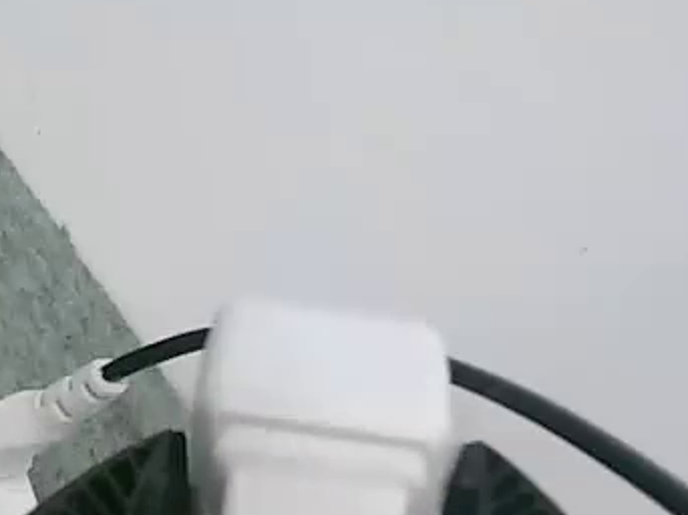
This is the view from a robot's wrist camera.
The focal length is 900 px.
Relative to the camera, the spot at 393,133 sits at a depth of 25.7 cm.
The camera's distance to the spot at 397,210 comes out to 26.3 cm.
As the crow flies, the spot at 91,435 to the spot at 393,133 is 11.8 cm.
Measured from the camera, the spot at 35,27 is 26.1 cm away.
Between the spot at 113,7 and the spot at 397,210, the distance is 9.9 cm.
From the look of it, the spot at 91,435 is 24.1 cm from the camera.
